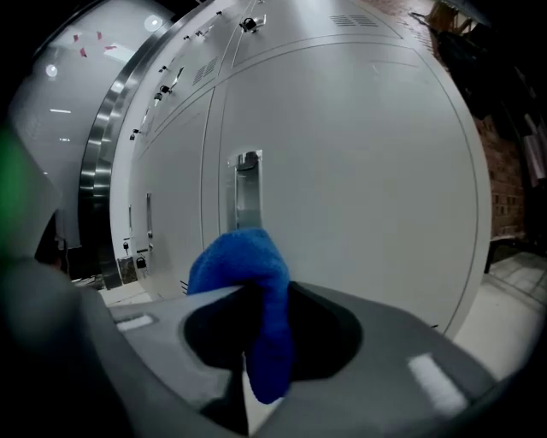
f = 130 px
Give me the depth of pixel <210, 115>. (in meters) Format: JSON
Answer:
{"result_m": 0.142}
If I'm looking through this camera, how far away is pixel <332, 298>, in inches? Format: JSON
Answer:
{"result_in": 2.6}
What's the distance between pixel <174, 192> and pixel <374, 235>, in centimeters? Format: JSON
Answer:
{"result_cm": 25.8}
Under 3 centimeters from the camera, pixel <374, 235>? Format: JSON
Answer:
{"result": false}
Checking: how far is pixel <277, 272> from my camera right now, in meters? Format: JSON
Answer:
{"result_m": 0.096}
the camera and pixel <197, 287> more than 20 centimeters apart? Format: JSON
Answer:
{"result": false}
